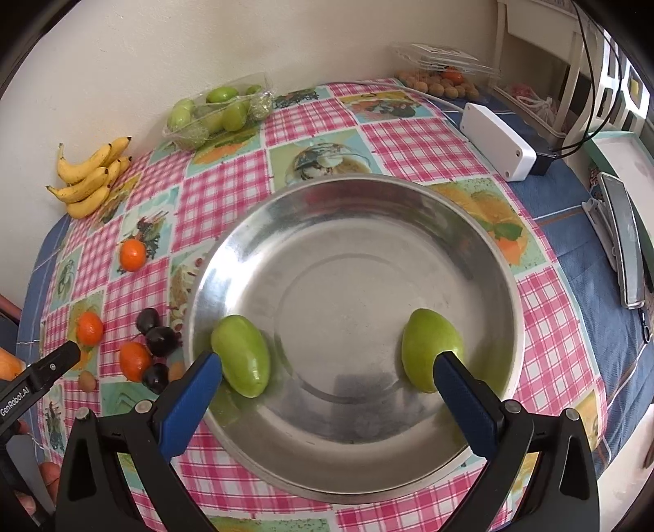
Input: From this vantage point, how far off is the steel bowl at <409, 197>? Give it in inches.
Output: 7.3in
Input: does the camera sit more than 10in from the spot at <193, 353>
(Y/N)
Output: N
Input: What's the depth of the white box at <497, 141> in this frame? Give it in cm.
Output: 20.4cm
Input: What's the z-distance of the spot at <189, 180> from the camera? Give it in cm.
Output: 28.2cm
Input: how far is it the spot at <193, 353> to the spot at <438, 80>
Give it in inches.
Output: 21.1in
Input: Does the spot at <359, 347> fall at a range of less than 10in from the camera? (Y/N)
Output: Y
